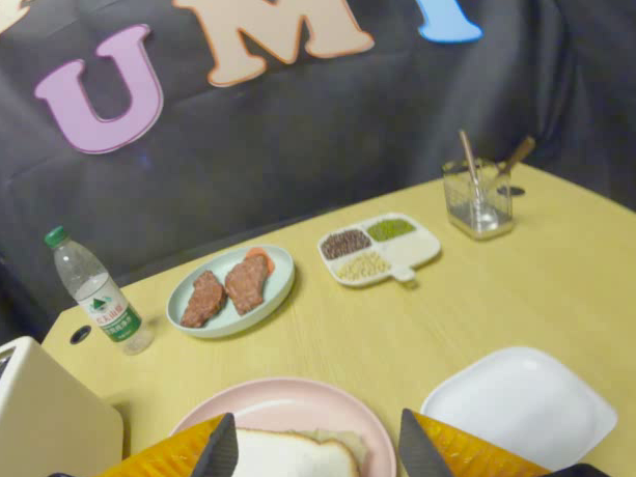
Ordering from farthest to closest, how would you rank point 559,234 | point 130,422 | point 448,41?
point 448,41 > point 559,234 > point 130,422

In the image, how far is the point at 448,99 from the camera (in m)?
0.717

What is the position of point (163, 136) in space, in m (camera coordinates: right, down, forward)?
(-0.339, -0.272, 0.674)

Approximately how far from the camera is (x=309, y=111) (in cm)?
70.4

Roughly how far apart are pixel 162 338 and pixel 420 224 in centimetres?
44.7

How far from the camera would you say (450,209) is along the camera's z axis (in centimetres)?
49.0

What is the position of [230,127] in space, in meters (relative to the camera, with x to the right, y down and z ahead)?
(-0.187, -0.284, 0.693)

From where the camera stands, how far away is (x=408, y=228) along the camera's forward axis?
503mm

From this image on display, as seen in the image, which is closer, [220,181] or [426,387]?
[426,387]

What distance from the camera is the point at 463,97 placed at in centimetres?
71.0

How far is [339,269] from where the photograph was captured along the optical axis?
0.449m

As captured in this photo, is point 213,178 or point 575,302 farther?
point 213,178

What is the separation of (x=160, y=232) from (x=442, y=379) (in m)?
0.726

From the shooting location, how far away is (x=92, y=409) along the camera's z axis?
0.817 feet

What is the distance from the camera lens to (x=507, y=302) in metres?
0.322

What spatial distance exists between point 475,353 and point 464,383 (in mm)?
45

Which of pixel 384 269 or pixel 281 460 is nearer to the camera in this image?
pixel 281 460

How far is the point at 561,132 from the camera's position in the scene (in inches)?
29.74

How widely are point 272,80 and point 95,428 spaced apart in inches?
29.47

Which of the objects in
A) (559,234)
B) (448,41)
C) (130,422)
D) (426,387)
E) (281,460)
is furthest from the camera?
(448,41)

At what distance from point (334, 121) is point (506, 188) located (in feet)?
1.400

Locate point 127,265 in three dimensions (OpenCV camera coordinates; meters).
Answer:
(-0.494, 0.065, 0.783)

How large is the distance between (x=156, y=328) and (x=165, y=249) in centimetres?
36.5
